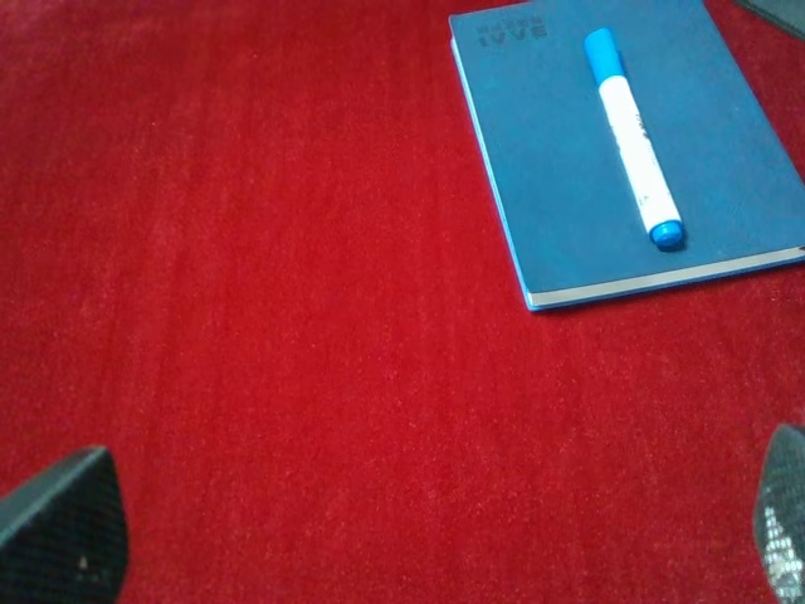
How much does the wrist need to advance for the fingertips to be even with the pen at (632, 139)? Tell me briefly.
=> 298 mm.
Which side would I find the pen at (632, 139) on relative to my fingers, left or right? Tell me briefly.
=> The pen at (632, 139)? right.
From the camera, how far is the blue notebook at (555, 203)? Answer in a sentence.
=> The blue notebook at (555, 203) sits about 401 mm away.
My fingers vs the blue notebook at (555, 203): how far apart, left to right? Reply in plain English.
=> Roughly 75 mm to the right for the blue notebook at (555, 203).
